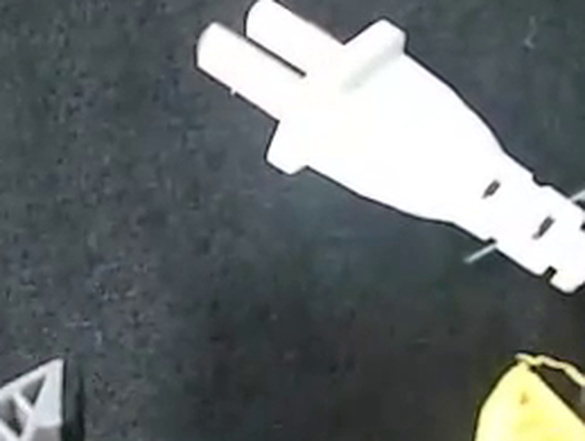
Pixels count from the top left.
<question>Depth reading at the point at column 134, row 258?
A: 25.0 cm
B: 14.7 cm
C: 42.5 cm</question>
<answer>B</answer>
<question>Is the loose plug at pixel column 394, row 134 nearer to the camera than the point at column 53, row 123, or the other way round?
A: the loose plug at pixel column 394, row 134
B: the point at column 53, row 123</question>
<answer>A</answer>
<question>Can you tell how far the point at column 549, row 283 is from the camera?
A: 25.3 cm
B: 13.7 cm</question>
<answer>B</answer>
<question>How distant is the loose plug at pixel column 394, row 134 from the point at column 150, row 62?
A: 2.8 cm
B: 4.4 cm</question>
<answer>B</answer>
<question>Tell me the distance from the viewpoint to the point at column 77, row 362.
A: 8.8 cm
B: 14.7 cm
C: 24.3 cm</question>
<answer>B</answer>
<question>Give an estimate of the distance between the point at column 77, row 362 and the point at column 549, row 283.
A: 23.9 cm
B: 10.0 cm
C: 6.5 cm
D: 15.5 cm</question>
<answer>C</answer>
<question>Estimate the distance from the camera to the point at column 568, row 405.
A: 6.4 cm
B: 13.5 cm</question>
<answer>B</answer>
